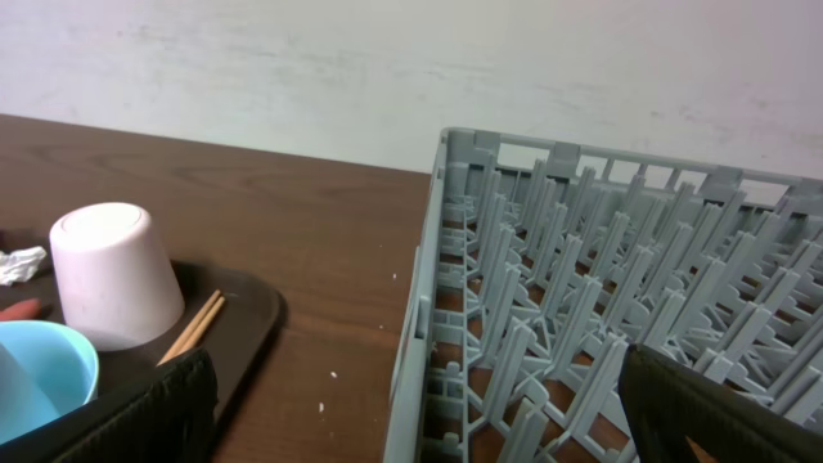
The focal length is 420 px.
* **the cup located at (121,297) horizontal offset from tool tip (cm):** 18.8 left
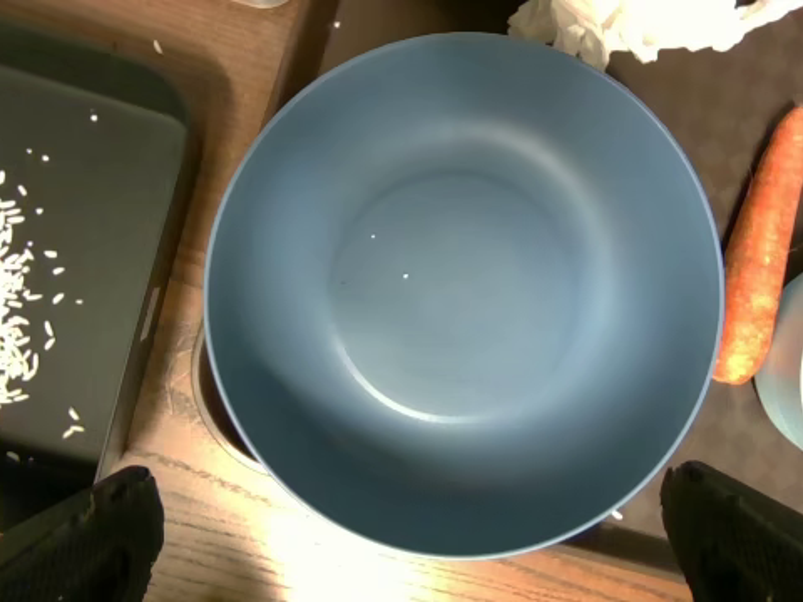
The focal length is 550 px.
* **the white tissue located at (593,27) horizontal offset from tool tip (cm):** 8.1 right
